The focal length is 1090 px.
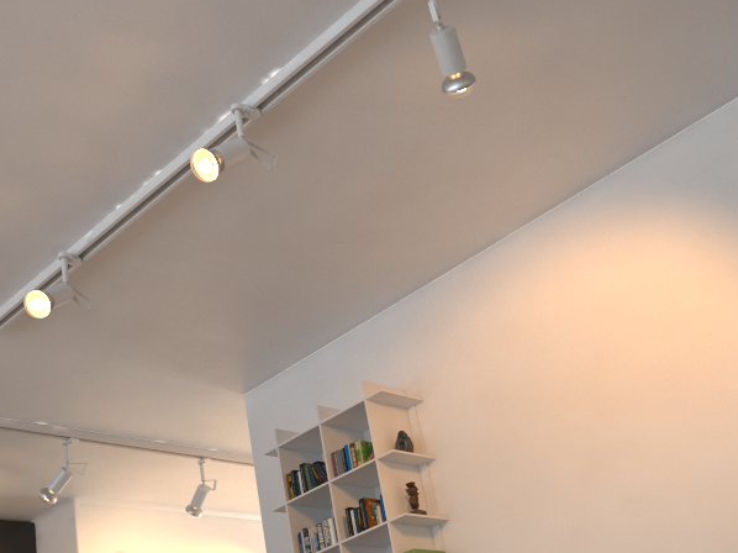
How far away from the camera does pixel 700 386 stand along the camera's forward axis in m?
3.20

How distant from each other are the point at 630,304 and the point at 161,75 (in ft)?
5.23

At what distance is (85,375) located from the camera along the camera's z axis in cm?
425

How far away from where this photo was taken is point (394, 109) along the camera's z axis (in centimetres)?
311

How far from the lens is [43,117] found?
2.89 m

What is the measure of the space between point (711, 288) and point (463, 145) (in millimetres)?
859

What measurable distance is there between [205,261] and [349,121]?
0.81 meters

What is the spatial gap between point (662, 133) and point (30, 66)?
189 cm

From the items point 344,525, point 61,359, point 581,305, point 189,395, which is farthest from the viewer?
point 189,395

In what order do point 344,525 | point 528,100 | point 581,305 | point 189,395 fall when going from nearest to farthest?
point 528,100, point 581,305, point 344,525, point 189,395

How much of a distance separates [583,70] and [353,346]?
1583mm

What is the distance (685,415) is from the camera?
3210mm

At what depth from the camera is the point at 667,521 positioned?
3165mm

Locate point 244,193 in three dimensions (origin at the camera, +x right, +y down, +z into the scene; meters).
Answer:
(-0.37, -0.25, 3.35)

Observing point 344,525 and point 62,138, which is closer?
point 62,138

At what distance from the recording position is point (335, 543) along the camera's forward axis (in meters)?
3.81

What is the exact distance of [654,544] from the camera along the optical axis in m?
3.17

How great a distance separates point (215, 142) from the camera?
3.09 m

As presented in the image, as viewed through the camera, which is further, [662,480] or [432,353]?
[432,353]

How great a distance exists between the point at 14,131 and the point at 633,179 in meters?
1.89

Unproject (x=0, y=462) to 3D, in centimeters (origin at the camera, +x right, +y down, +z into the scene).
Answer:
(-164, 83, 486)

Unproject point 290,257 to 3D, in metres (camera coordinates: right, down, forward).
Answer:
(-0.26, -0.06, 3.73)

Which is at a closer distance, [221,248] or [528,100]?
[528,100]
